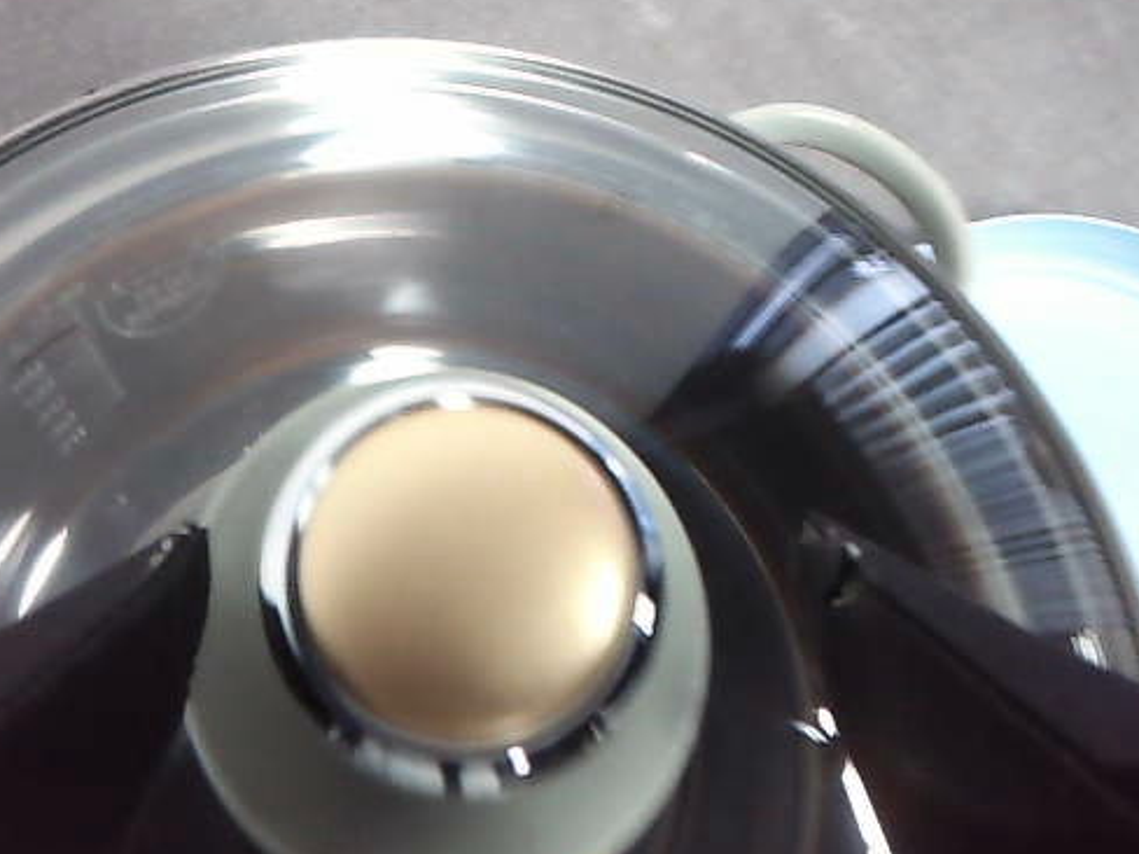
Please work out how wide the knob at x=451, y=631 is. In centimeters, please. approx. 3.8 centimeters
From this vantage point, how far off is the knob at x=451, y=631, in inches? approx. 4.6 inches
